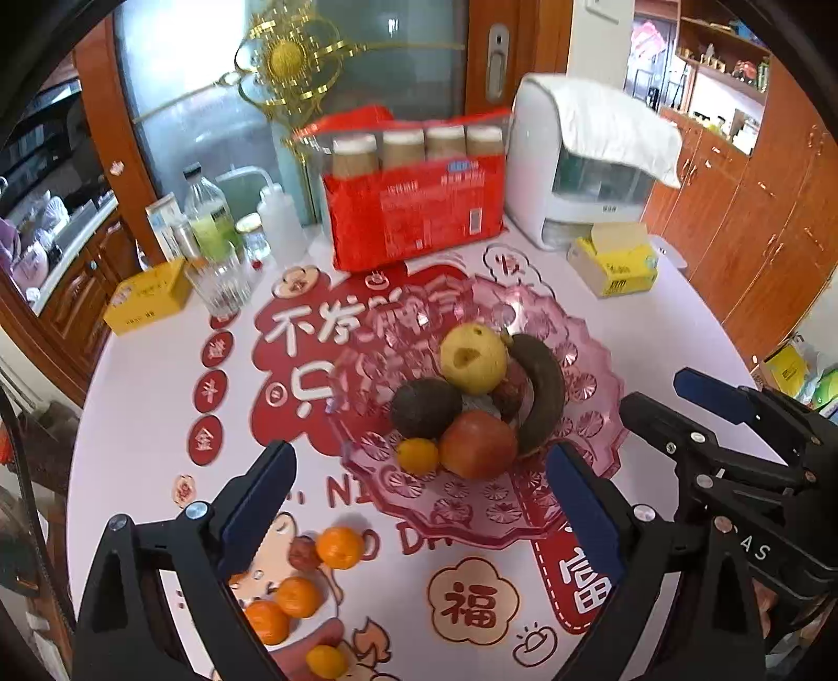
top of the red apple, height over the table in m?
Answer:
0.065 meters
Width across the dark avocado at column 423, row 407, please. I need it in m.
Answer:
0.065 meters
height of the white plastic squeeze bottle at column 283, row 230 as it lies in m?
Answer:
0.123 meters
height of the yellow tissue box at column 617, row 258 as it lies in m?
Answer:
0.089 meters
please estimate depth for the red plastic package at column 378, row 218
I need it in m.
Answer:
0.399 meters
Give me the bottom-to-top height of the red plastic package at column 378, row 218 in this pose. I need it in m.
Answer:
0.216 meters
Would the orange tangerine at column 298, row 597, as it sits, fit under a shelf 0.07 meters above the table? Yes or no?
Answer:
yes
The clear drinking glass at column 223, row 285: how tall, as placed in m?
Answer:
0.073 meters
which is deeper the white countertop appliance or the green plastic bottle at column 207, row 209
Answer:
the green plastic bottle
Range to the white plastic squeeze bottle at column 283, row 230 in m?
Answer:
0.445 meters
